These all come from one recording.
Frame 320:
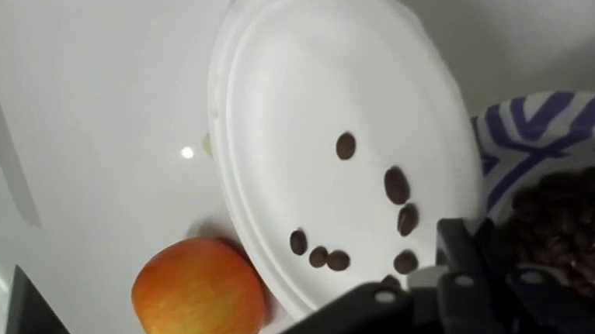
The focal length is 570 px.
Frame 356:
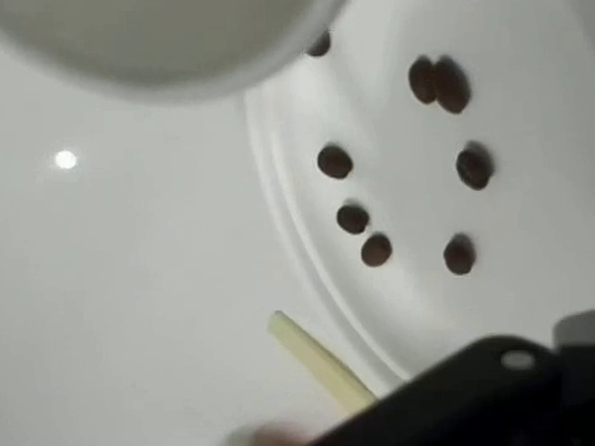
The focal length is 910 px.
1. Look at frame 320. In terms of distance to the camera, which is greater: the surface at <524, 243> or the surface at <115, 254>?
the surface at <115, 254>
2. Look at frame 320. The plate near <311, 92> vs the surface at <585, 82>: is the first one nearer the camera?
no
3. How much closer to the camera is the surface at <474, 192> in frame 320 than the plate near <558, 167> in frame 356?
32 millimetres
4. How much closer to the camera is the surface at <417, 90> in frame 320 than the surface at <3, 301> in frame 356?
266 millimetres
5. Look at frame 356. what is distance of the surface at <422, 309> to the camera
257 millimetres
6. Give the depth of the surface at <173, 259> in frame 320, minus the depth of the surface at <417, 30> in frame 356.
114 millimetres
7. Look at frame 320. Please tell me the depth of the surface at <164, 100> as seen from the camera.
332 millimetres
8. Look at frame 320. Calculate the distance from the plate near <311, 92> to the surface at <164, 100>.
143 millimetres
